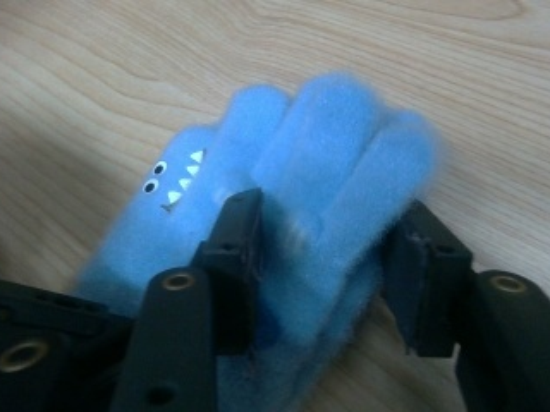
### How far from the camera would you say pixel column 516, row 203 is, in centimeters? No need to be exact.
11 cm

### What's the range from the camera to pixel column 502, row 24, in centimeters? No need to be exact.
13 cm

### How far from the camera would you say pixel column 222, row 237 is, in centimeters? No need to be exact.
7 cm

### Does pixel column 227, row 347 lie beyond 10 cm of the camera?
no

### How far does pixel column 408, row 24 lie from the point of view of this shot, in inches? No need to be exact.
6 in

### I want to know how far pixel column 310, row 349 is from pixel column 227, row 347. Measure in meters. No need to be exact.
0.03 m

